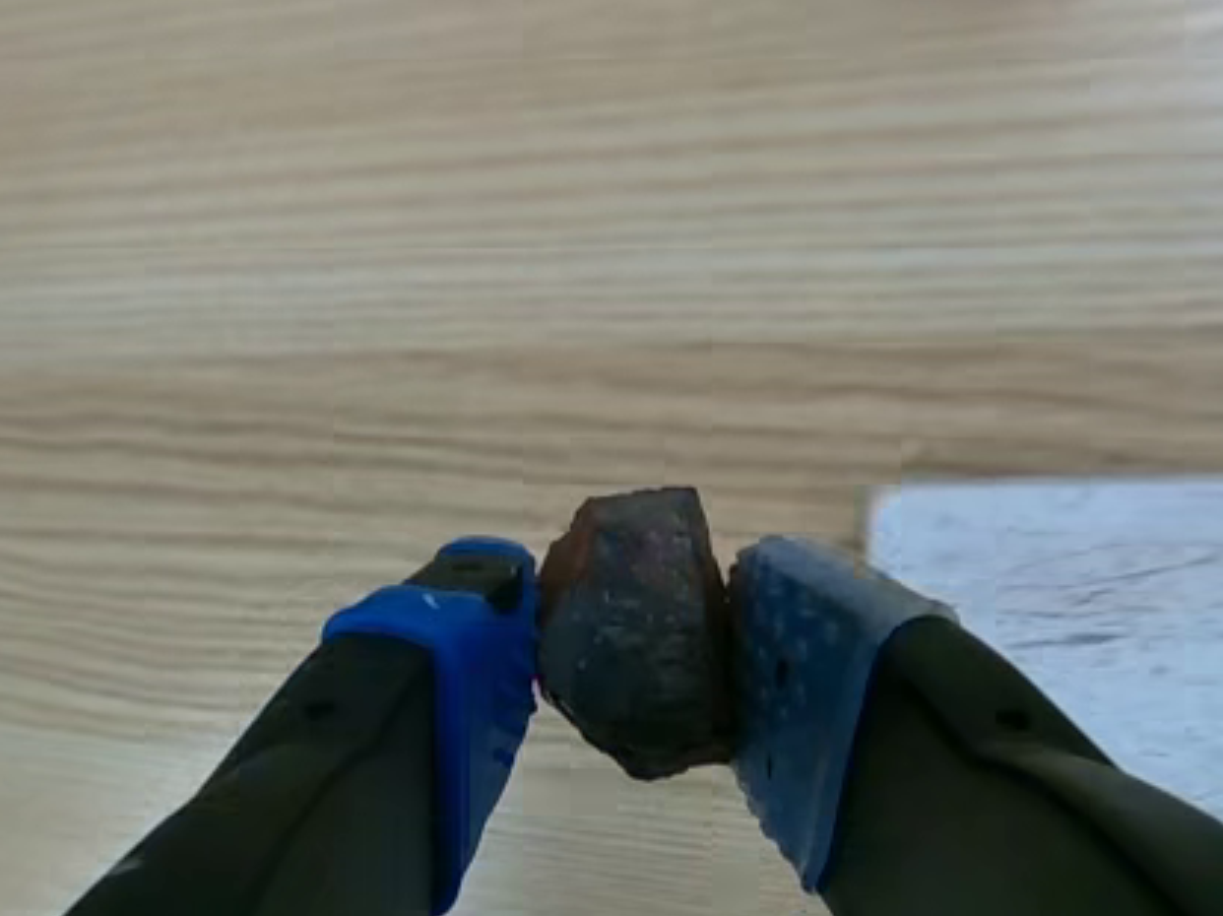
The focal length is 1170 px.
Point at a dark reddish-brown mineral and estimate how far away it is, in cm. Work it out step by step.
Location: (636, 624)
Opposite edges: (635, 494), (635, 775)
Span in pixels = 775 − 494 = 281 px
Actual span ≈ 3.3 cm
Depth = focal length × actual span / span in pixels = 1170 × 3.3 / 281 = 13.7 cm
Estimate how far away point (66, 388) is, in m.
0.25
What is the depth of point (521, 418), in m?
0.21
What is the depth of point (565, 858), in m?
0.22
